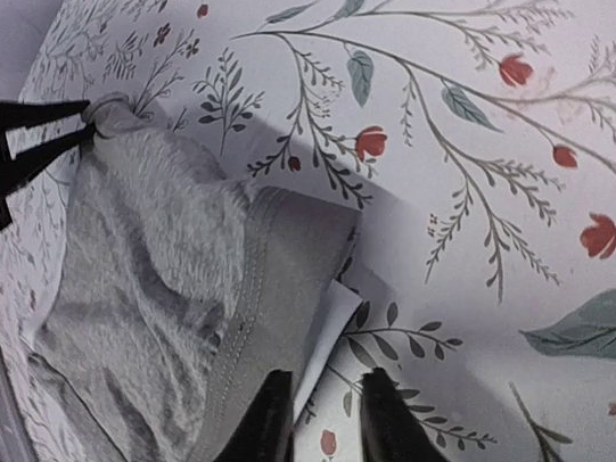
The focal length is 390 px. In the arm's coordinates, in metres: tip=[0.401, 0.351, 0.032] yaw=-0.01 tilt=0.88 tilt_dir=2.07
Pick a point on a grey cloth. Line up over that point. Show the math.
Grey cloth: at (197, 271)
Where the gripper would land: (362, 371)
Error right in the picture ≈ -0.055 m
Error up in the picture ≈ 0.033 m
Picture right, in the arm's axes = (cos(yaw), sin(yaw)) = (cos(-0.01), sin(-0.01)) = (1.000, -0.010)
Picture up, in the arm's axes = (-sin(yaw), cos(yaw)) = (0.010, 1.000)
Move = error right × picture right + error up × picture up = -0.055 × (1.000, -0.010) + 0.033 × (0.010, 1.000) = (-0.055, 0.034) m
Target = tip + move = (0.401, 0.351) + (-0.055, 0.034) = (0.346, 0.385) m
Distance to move = √((-0.055)² + 0.034²) = 0.065 m
Lined up to begin with (within 0.02 m)? 0.065 ≥ 0.02, so no
